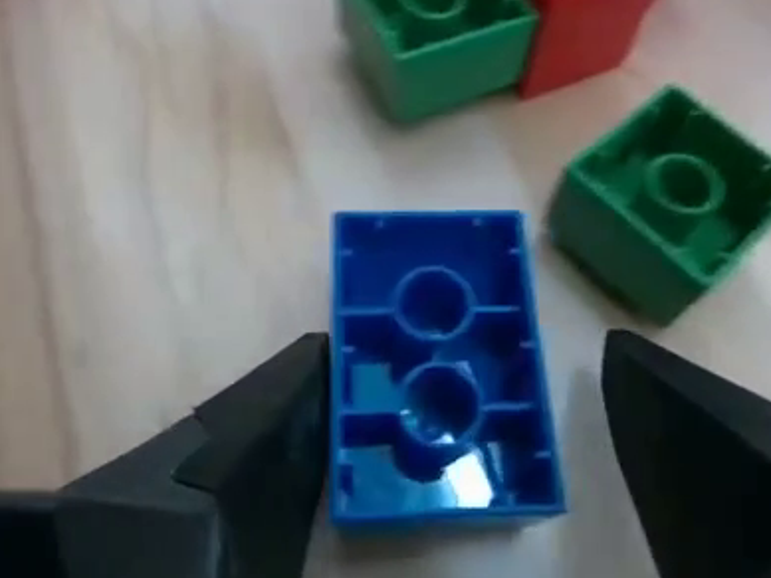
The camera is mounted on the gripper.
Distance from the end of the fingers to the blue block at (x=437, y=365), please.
Around 1.5 cm
